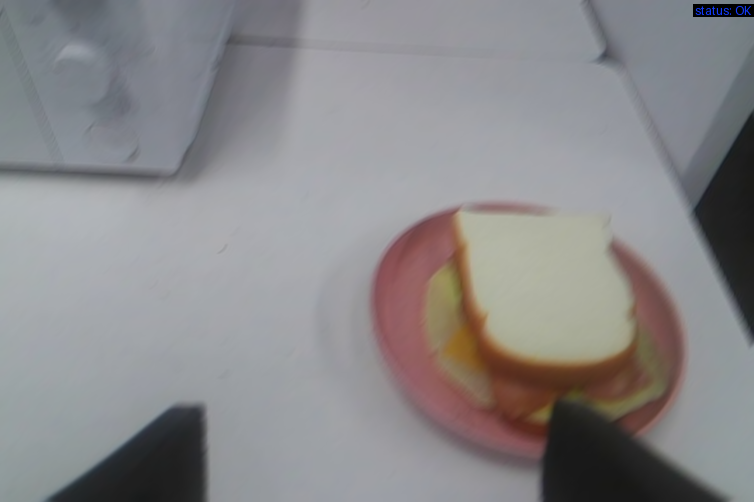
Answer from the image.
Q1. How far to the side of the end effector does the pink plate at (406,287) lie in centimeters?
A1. right by 2.9 centimetres

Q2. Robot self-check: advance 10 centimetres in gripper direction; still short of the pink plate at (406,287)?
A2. yes

